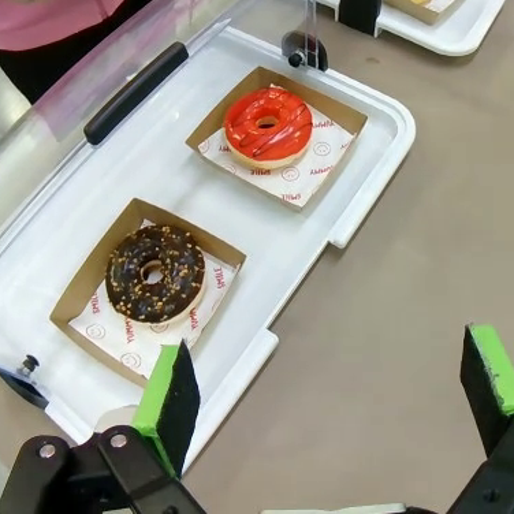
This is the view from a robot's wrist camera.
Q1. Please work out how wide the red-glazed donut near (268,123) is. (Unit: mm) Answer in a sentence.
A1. It measures about 89 mm.

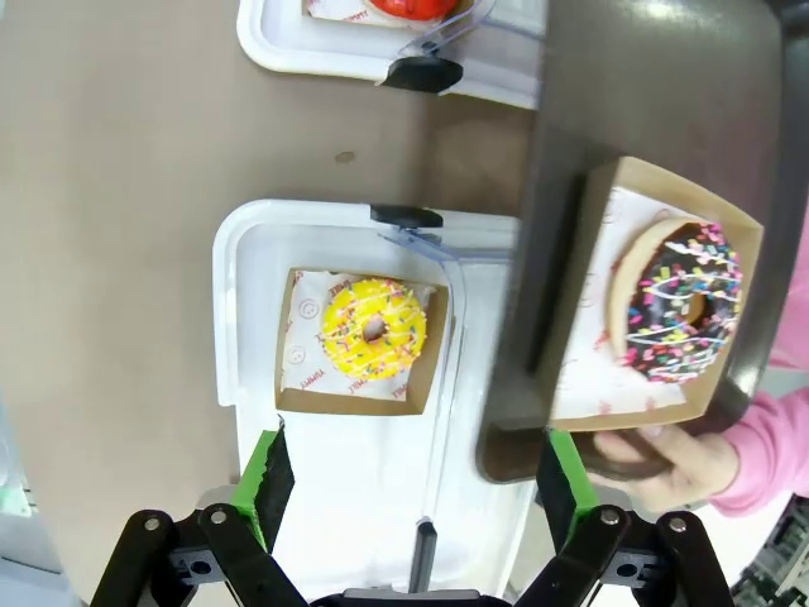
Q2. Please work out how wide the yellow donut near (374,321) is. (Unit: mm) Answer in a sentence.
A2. It measures about 90 mm.

